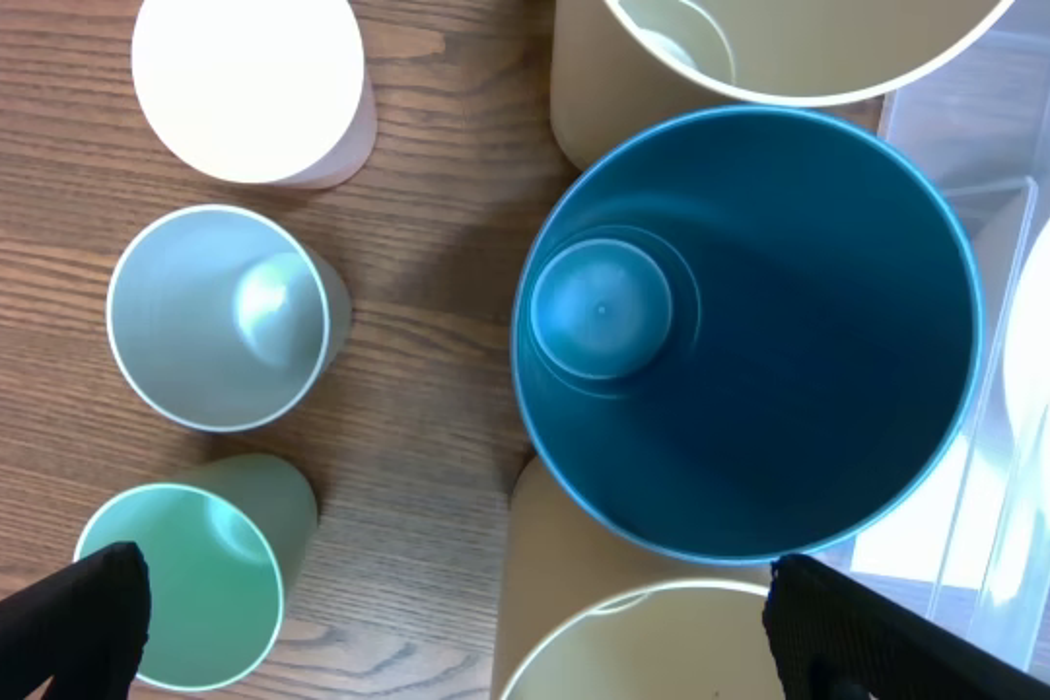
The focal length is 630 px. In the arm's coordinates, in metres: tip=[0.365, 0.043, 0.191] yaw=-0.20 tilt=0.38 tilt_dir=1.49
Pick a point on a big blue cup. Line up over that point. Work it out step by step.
Big blue cup: at (747, 323)
Where the gripper would land: (481, 392)
Gap right in the picture ≈ 0.092 m
Gap up in the picture ≈ 0.036 m
Picture right, in the arm's axes = (cos(yaw), sin(yaw)) = (cos(-0.20), sin(-0.20)) = (0.980, -0.199)
Picture up, in the arm's axes = (-sin(yaw), cos(yaw)) = (0.199, 0.980)
Move = gap right × picture right + gap up × picture up = 0.092 × (0.980, -0.199) + 0.036 × (0.199, 0.980) = (0.097, 0.017) m
Target = tip + move = (0.365, 0.043) + (0.097, 0.017) = (0.462, 0.060) m
Distance to move = √(0.097² + 0.017²) = 0.098 m
Lined up to begin with (within 0.02 m)? 0.098 ≥ 0.02, so no
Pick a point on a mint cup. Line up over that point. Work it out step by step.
Mint cup: at (220, 525)
Where the gripper would land: (481, 392)
Gap right in the picture ≈ -0.125 m
Gap up in the picture ≈ -0.068 m
Picture right, in the arm's axes = (cos(yaw), sin(yaw)) = (cos(-0.20), sin(-0.20)) = (0.980, -0.199)
Picture up, in the arm's axes = (-sin(yaw), cos(yaw)) = (0.199, 0.980)
Move = gap right × picture right + gap up × picture up = -0.125 × (0.980, -0.199) + (-0.068) × (0.199, 0.980) = (-0.136, -0.042) m
Target = tip + move = (0.365, 0.043) + (-0.136, -0.042) = (0.229, 0.001) m
Distance to move = √((-0.136)² + (-0.042)²) = 0.142 m
Lined up to begin with (within 0.02 m)? 0.142 ≥ 0.02, so no
